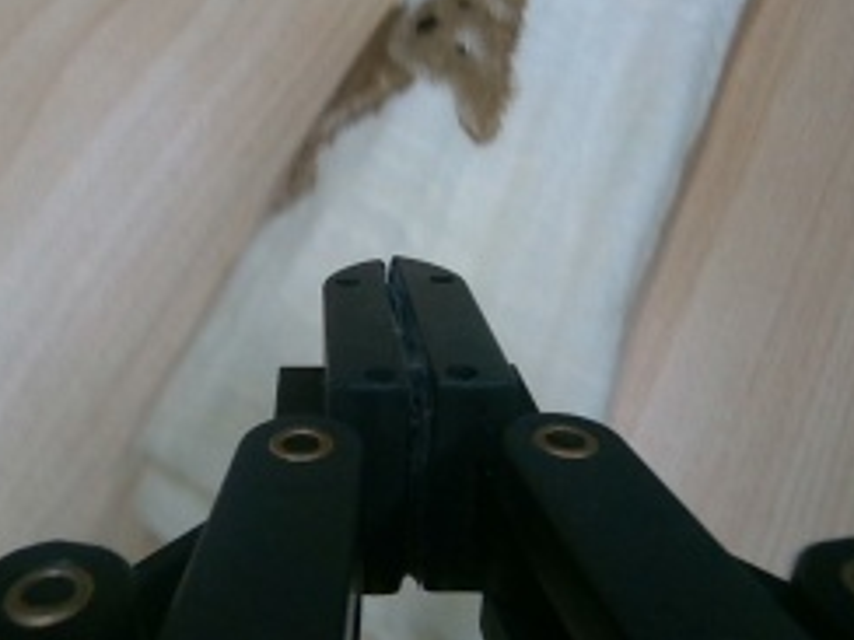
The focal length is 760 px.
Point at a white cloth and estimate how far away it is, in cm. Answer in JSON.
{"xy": [537, 208], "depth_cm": 16.6}
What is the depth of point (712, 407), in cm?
15.7
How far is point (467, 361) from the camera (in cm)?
8.8
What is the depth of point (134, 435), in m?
0.143
